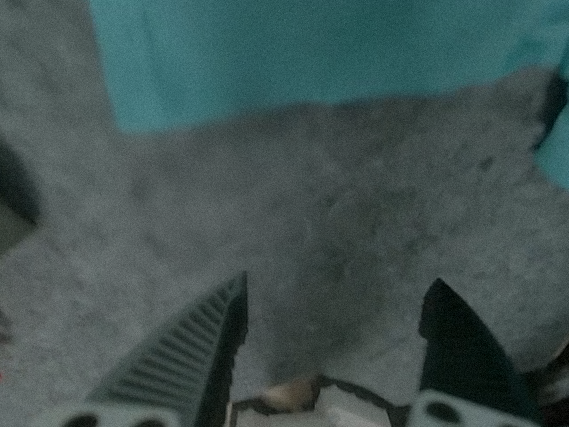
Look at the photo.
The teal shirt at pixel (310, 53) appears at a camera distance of 14 centimeters.
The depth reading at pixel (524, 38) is 14 centimeters.
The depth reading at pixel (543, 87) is 15 centimeters.
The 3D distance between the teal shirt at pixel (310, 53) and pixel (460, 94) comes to 6 centimeters.
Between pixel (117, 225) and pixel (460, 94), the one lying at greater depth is pixel (117, 225).
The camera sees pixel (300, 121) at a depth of 16 centimeters.
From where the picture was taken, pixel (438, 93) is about 15 centimeters away.
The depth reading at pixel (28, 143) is 16 centimeters.
